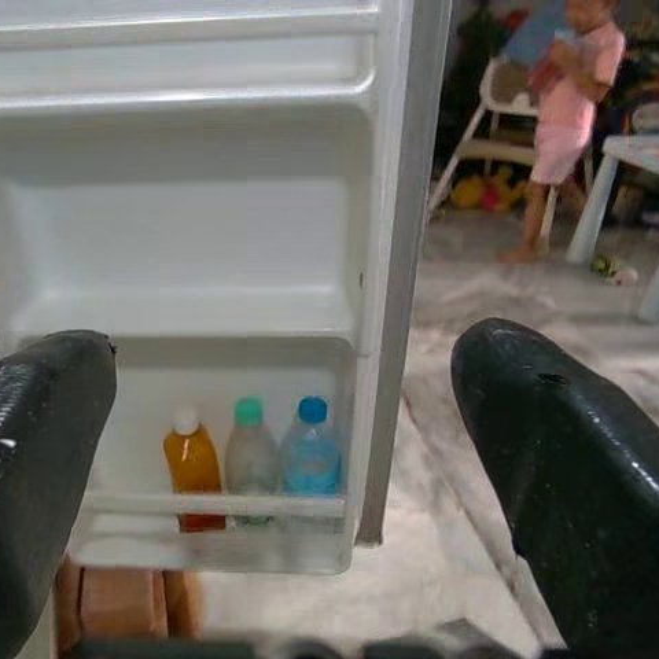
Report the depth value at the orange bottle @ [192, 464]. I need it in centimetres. 62.2 cm
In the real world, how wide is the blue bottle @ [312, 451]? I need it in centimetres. 5.9 cm
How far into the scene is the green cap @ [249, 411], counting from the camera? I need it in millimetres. 591 mm
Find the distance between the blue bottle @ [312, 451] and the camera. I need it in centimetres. 59.4 cm
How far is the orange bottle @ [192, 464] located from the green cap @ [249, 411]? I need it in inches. 3.7 in
